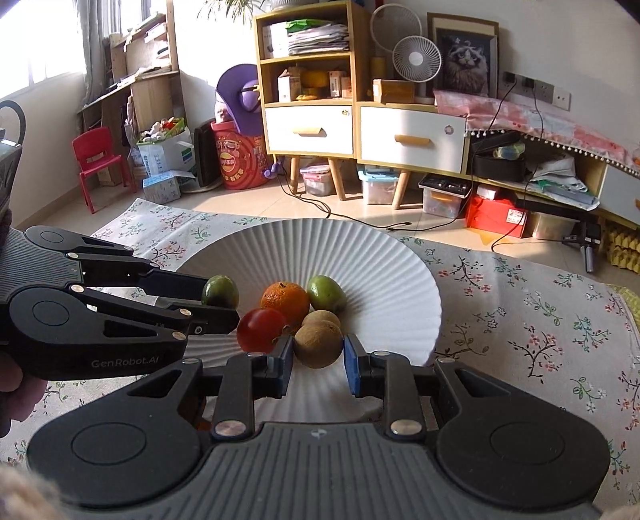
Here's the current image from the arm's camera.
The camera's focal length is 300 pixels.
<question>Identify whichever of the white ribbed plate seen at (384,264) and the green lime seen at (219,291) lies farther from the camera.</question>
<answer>the white ribbed plate</answer>
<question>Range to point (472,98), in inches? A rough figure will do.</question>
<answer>30 in</answer>
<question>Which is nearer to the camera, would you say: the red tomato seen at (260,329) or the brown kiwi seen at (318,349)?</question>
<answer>the brown kiwi</answer>
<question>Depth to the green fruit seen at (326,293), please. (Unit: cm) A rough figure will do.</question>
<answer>22 cm</answer>
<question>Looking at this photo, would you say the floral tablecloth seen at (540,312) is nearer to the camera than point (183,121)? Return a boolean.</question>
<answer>true</answer>
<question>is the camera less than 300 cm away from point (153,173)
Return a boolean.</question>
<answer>true</answer>
